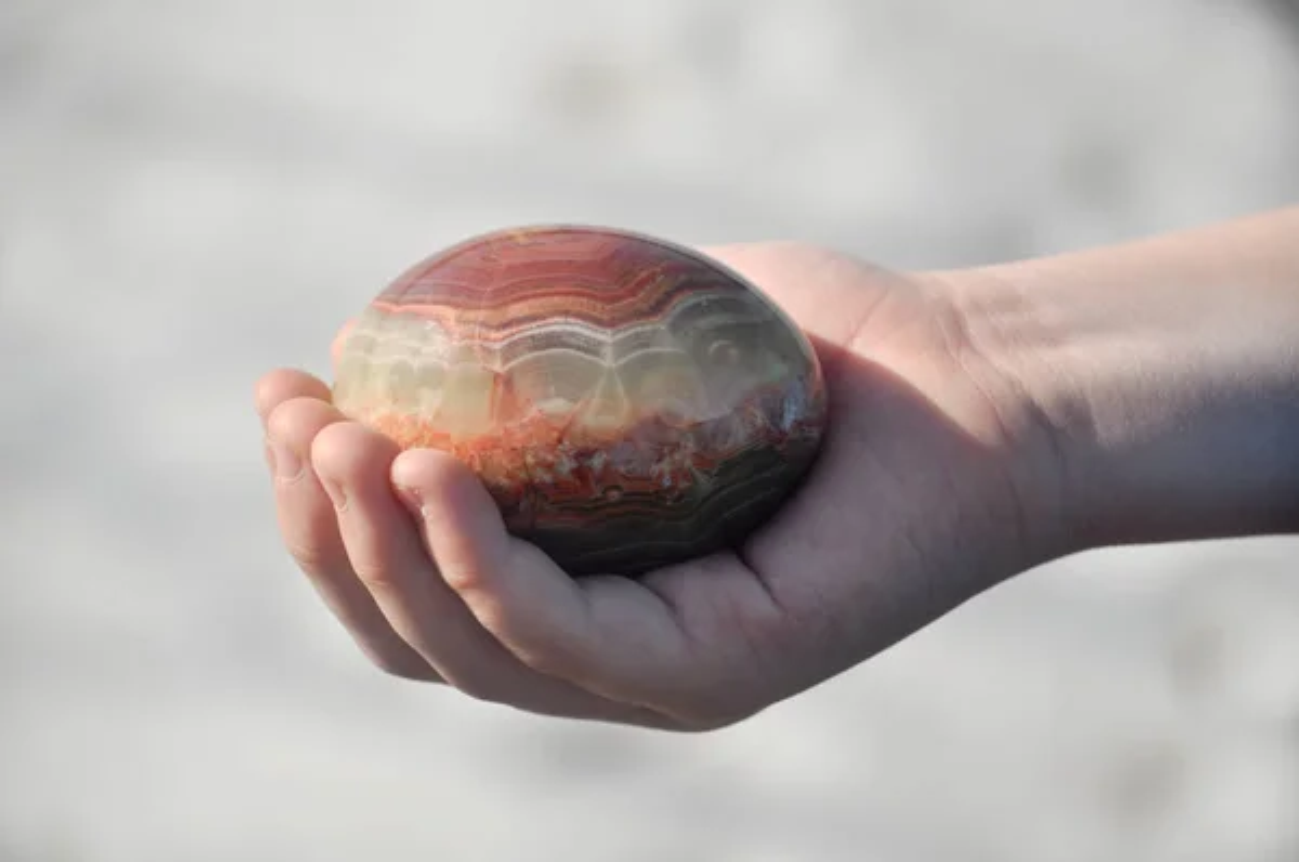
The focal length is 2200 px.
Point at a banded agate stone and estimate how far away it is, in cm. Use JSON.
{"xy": [594, 388], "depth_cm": 36.4}
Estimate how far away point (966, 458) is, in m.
0.395
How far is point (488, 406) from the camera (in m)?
0.363
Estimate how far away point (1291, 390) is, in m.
0.407
